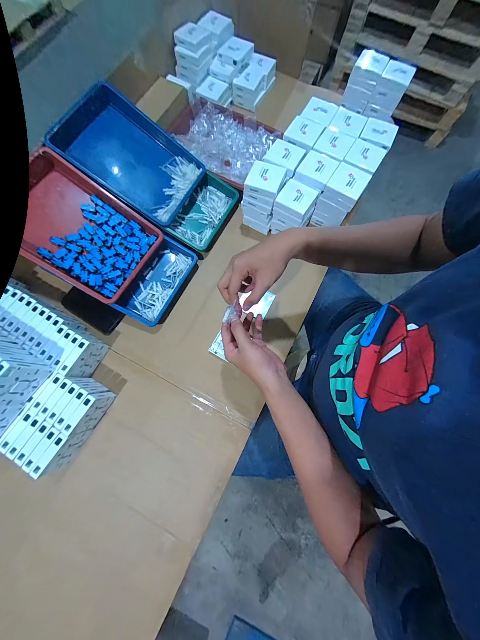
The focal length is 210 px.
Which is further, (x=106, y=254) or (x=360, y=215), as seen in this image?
(x=360, y=215)

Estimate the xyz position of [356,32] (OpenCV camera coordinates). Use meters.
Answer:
(0.750, -1.856, 1.348)

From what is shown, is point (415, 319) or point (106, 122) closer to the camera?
point (415, 319)

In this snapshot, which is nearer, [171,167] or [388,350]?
[388,350]

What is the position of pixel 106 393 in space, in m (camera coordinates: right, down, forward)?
(-0.315, 0.174, 0.491)

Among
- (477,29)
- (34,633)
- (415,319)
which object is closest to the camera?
(415,319)

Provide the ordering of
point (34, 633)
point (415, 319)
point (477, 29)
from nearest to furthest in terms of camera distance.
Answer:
1. point (415, 319)
2. point (34, 633)
3. point (477, 29)

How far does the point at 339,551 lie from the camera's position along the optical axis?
0.926 ft

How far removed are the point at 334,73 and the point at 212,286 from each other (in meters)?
2.094

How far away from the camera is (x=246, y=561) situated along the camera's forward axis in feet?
3.432

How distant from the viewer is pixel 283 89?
0.754 m

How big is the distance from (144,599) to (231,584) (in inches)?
31.04

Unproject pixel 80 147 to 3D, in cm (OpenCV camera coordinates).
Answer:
(-39.7, -42.9, 51.9)

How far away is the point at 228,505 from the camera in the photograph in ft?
3.502

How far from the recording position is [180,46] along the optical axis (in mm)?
627

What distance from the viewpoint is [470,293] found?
0.197 m

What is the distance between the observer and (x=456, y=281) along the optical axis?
219 mm

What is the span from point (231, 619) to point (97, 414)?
1315mm

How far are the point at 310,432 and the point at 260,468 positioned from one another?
0.265 metres

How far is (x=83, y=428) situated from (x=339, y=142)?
94.1cm

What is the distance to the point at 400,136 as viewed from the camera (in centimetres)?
162.8

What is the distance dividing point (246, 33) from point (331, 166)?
2.705ft

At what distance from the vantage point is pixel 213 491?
483 mm
